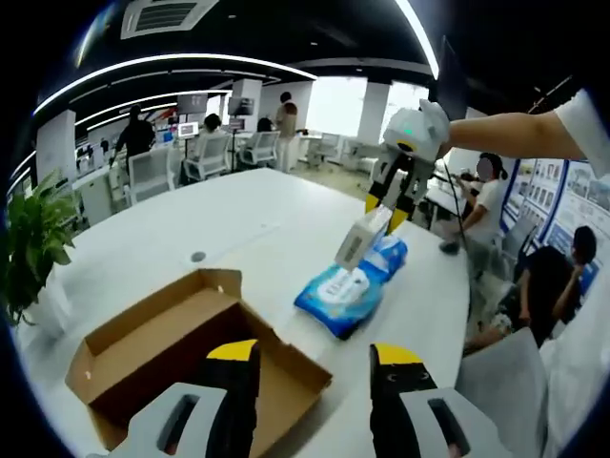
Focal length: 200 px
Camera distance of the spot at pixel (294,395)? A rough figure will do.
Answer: 23 centimeters.
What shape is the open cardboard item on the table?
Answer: It is rectangular, like a long shallow box.
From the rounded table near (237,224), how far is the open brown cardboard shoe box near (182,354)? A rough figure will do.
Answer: 44 centimeters.
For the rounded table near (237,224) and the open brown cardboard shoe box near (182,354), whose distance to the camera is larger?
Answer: The rounded table.
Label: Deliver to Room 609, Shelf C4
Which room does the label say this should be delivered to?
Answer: The label says it should go to Room 609.
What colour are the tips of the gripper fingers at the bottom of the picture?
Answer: The tips of the gripper fingers are yellow.
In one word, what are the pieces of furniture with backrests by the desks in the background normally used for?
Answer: Sitting
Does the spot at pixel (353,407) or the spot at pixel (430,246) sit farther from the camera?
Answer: The spot at pixel (430,246).
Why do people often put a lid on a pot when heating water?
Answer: A lid keeps the heat in, so the water boils faster.
